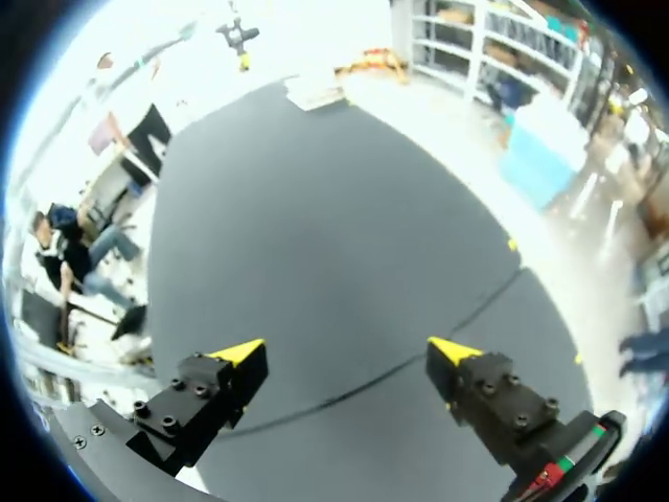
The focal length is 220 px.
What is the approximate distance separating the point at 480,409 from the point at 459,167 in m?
1.79

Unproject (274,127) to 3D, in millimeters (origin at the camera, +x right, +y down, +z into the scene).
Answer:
(-206, -386, 537)

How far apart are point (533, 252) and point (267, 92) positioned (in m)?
1.79

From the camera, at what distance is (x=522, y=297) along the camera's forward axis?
276mm

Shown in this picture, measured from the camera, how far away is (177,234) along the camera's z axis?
39.6 centimetres

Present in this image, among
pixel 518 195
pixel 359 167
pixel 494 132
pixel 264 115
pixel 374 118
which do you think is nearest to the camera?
pixel 359 167

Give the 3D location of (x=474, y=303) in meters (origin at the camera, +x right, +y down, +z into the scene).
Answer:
(0.188, 0.063, 0.284)

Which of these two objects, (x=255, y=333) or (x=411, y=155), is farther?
(x=411, y=155)

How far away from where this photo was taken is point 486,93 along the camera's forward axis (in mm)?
1774

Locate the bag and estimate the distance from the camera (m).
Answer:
[315,93], 0.532 m

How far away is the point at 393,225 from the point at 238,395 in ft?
1.06

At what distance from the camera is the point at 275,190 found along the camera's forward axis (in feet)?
1.35

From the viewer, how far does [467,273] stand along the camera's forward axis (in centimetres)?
30.4

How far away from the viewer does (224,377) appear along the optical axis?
2.67 inches

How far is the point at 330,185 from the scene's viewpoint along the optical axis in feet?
1.32

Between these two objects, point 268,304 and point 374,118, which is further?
point 374,118

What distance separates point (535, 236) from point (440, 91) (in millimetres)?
2298

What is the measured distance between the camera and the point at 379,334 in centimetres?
28.0
